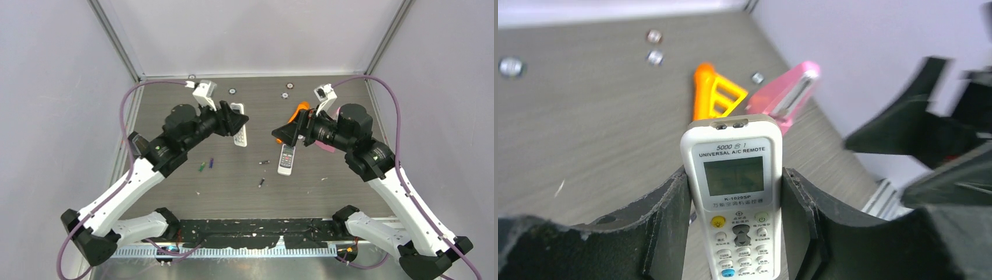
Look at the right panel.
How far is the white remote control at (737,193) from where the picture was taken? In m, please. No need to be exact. approx. 0.13 meters
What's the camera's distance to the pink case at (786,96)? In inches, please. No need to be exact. approx. 21 inches
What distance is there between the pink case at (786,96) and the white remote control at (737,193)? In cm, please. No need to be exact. approx. 42 centimeters
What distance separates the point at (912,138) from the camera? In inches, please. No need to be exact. approx. 10 inches
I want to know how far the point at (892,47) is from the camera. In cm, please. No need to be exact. approx. 62 centimeters
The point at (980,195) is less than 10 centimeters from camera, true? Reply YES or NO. NO
